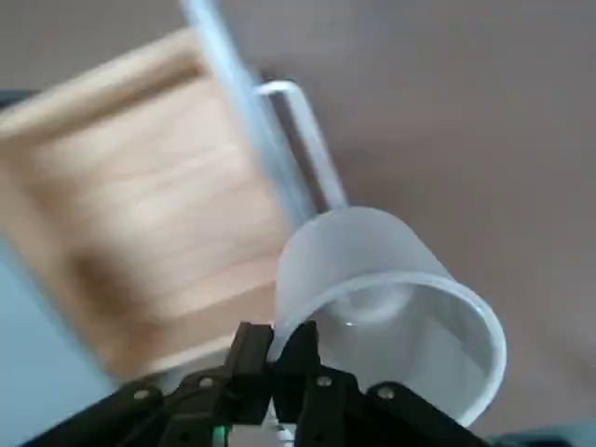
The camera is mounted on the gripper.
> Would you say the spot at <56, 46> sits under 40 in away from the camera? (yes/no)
Yes.
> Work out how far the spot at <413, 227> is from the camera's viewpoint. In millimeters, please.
628
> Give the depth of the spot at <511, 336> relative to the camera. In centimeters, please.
71.7
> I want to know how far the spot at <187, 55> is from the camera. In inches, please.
11.9
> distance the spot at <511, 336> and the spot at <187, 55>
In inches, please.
29.9
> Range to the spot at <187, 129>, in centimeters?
39.4
